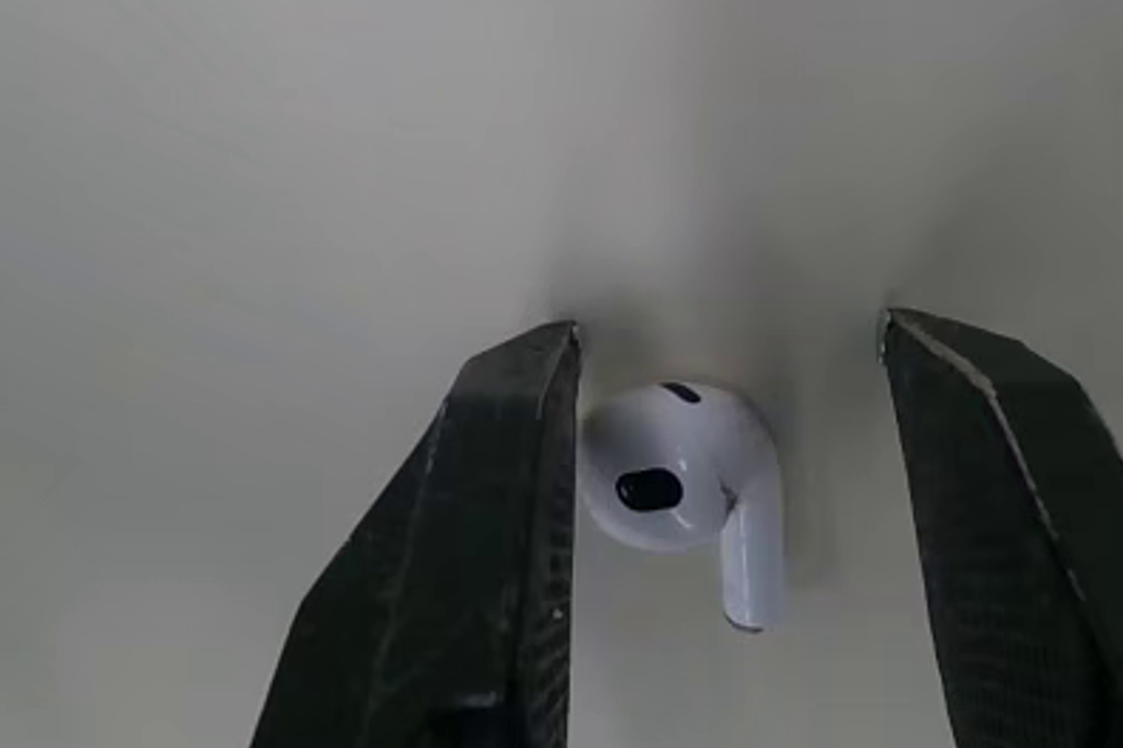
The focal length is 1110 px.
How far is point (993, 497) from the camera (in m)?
0.073
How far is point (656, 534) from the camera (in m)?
0.107
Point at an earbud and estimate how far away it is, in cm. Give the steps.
Location: (676, 457)
Endpoints: (592, 511), (782, 504)
Span in the image = √((782 - 592)² + (511 - 504)²) = 190 px
True span ≈ 1.8 cm
Distance from the camera = focal length · true span / span in the image = 1110 · 1.8 / 190 = 10.5 cm
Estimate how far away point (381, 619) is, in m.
0.064
